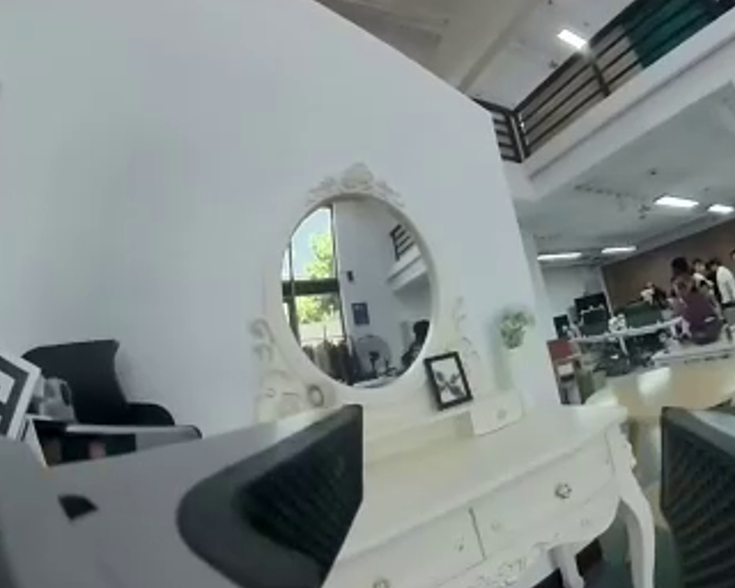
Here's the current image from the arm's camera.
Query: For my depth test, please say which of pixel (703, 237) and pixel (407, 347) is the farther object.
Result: Pixel (703, 237) lies farther out.
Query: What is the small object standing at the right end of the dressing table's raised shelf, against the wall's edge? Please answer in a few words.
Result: A small potted plant.
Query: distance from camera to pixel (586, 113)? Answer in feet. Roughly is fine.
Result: Somewhere near 8 ft.
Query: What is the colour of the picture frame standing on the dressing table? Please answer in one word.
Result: Black
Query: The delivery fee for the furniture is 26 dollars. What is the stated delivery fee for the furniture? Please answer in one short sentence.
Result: The delivery fee is 26 dollars.
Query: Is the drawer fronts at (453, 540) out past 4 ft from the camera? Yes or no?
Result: no
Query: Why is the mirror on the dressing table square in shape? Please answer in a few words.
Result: It is oval, not square.
